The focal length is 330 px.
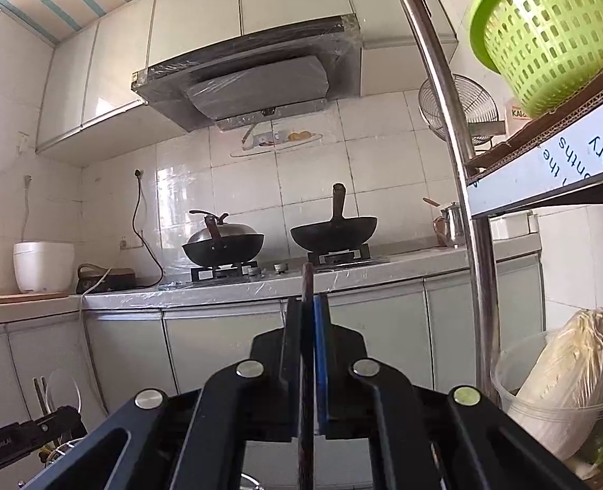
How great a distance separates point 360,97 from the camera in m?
1.422

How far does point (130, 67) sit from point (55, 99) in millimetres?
555

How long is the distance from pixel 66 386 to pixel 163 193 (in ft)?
3.468

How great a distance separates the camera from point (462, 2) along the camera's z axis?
807 millimetres

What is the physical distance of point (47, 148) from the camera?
4.151 feet

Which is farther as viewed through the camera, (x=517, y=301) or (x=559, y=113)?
(x=517, y=301)

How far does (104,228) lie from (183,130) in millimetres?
726

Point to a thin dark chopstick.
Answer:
(305,401)

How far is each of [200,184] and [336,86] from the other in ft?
2.629

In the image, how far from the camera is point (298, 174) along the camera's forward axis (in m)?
1.461

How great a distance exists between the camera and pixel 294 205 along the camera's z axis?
1.461m

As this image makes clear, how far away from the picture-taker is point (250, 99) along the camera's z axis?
133.5cm

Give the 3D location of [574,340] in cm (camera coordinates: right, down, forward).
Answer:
(31.9, 12.1, 27.2)

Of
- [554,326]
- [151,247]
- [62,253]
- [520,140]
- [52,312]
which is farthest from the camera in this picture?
[151,247]

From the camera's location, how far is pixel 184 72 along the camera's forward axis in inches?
40.88

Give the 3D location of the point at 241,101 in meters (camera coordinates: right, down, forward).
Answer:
(-0.272, -0.636, 1.336)

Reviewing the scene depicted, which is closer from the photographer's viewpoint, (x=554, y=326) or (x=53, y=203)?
(x=554, y=326)

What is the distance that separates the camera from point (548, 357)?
0.291 metres
